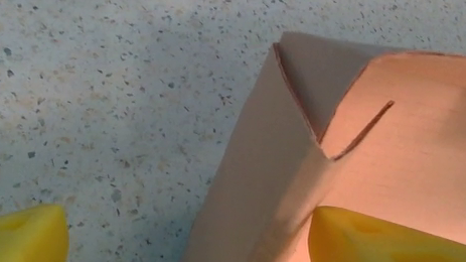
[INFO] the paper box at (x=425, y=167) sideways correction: Right by 7.2 centimetres
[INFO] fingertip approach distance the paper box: 2.8 centimetres
